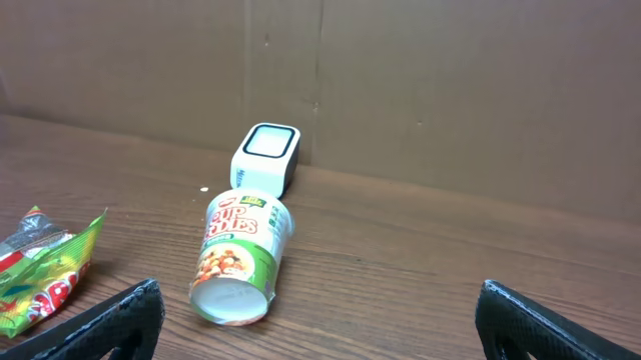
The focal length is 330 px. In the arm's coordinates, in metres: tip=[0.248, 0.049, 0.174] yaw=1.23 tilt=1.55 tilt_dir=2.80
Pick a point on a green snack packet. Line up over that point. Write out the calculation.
Green snack packet: at (45, 276)
Going straight down, the gripper lands: below the image
Offset right in the image ≈ -0.232 m
Offset up in the image ≈ 0.150 m
Image right, in the arm's axes = (cos(yaw), sin(yaw)) = (cos(1.23), sin(1.23)) = (0.334, 0.942)
Image up, in the arm's axes = (-sin(yaw), cos(yaw)) = (-0.942, 0.334)
Move = offset right × image right + offset up × image up = -0.232 × (0.334, 0.942) + 0.150 × (-0.942, 0.334) = (-0.219, -0.168) m
Goal = tip + move = (0.248, 0.049) + (-0.219, -0.168) = (0.029, -0.119) m
Distance to move = √((-0.219)² + (-0.168)²) = 0.276 m
Lined up before moving (within 0.02 m)? 0.276 ≥ 0.02, so no
